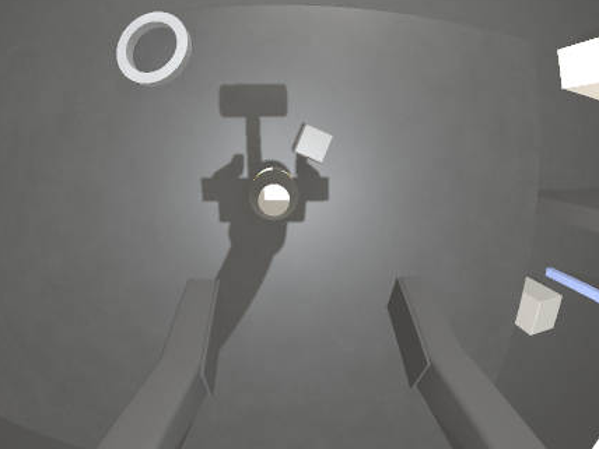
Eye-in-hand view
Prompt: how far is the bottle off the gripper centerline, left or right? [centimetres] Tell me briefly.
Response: My estimate is 1.4 cm to the left.

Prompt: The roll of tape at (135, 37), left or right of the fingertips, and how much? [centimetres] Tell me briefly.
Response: Roughly 21.3 cm to the left.

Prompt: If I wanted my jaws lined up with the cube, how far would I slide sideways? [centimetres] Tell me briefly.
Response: My estimate is 3.3 cm to the right.

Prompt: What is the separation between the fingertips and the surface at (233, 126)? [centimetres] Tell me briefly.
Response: It's 35.3 cm.

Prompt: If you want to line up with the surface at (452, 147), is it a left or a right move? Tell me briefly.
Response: I'd say right.

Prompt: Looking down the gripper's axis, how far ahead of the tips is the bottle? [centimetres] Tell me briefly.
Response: 19.5 cm or so.

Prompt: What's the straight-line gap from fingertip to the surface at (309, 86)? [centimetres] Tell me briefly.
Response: 36.6 cm, roughly.

